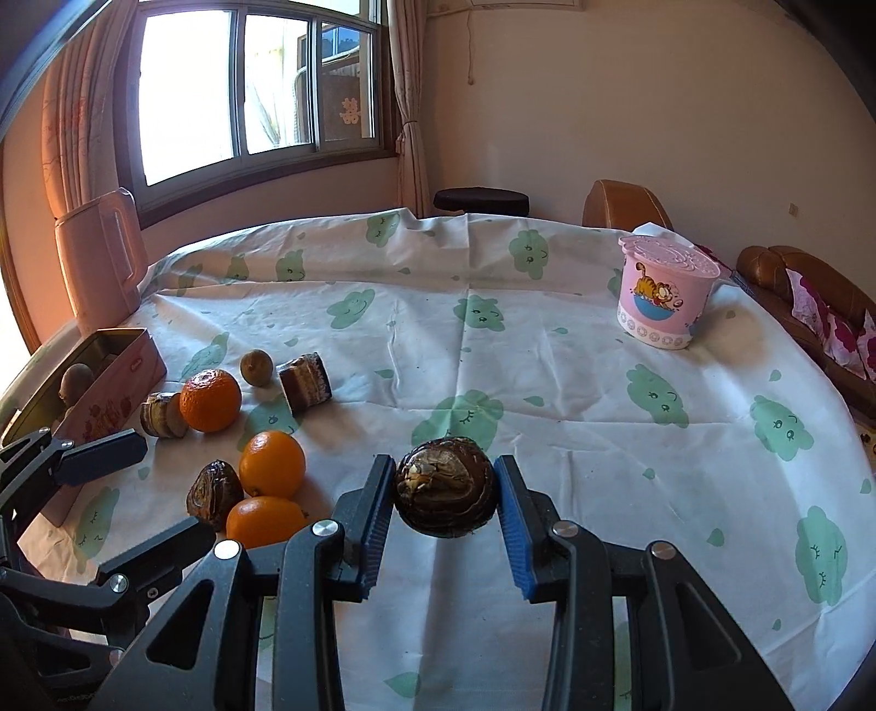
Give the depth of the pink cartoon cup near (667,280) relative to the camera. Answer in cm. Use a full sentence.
Seen from the camera, the pink cartoon cup near (667,280) lies at a depth of 22.6 centimetres.

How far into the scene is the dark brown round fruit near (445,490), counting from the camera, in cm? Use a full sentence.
The dark brown round fruit near (445,490) appears at a camera distance of 10.1 centimetres.

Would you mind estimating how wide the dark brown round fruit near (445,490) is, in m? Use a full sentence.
The width of the dark brown round fruit near (445,490) is 0.034 metres.

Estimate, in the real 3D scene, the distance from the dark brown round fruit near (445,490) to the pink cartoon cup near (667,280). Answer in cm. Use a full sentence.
Going straight from the dark brown round fruit near (445,490) to the pink cartoon cup near (667,280) covers 25.3 centimetres.

